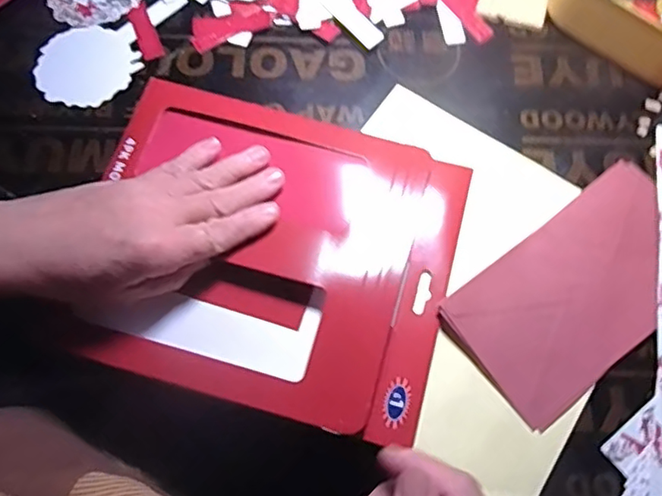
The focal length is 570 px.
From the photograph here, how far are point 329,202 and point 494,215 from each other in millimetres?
111

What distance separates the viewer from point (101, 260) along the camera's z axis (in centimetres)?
30.4

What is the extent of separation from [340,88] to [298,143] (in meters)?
0.06

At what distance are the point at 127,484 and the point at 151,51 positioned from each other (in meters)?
0.30

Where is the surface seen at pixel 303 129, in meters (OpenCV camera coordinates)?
(-0.019, -0.083, 0.402)

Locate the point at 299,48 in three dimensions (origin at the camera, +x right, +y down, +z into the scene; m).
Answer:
(-0.024, -0.149, 0.430)

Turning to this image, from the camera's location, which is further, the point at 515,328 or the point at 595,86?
the point at 595,86

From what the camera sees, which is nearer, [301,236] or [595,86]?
[301,236]

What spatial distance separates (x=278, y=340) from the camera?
0.35 metres

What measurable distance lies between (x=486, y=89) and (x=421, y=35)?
2.64 inches

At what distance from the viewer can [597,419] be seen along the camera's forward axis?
0.34 meters

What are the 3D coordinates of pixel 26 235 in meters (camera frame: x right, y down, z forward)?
(-0.160, -0.007, 0.301)

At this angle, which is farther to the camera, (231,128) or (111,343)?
(231,128)

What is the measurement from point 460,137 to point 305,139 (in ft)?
0.36

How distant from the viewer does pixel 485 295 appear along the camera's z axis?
35.9 centimetres

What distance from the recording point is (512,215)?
0.38 meters

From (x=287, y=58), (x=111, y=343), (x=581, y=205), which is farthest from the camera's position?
(x=287, y=58)

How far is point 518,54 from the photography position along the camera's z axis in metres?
0.43

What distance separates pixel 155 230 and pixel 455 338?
188 millimetres

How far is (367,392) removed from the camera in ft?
1.08

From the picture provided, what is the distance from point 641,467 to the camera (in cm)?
32.2

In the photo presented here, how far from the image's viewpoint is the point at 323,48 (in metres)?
0.43

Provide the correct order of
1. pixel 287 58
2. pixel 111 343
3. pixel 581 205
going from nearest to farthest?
pixel 111 343, pixel 581 205, pixel 287 58
